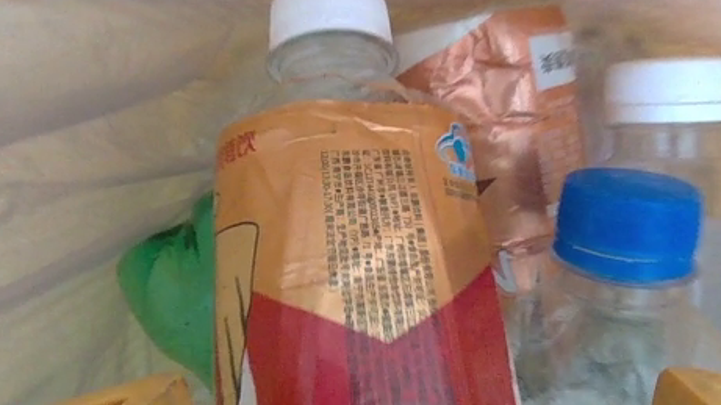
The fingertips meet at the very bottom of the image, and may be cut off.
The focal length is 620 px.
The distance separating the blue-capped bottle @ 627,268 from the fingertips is 5.6 centimetres.
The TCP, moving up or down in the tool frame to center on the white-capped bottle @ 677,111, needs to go 1.8 centimetres up.
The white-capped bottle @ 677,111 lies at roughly 16.0 centimetres from the camera.
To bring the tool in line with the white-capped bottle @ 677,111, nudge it right.
